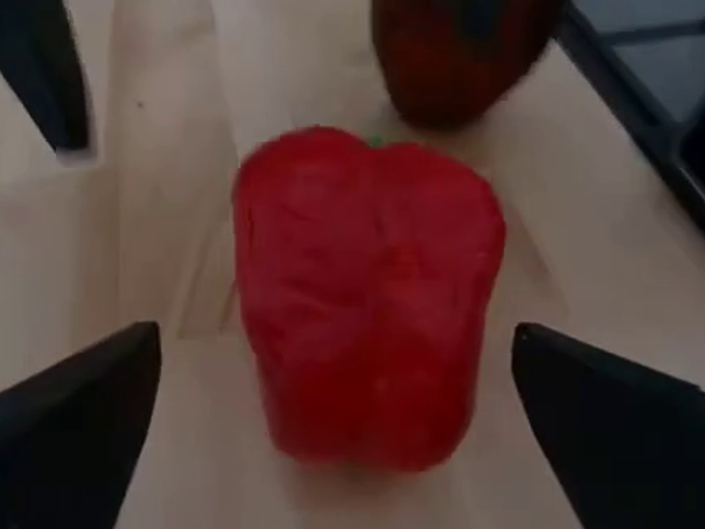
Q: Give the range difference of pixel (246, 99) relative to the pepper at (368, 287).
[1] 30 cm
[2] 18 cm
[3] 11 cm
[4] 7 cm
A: [3] 11 cm
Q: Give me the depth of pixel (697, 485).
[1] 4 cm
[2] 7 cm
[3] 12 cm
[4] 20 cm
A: [2] 7 cm
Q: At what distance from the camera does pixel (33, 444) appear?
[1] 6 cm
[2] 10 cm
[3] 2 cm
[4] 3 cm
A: [1] 6 cm
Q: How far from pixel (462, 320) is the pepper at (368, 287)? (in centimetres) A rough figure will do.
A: 2 cm
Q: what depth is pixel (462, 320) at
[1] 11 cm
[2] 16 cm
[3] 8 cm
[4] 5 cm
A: [1] 11 cm
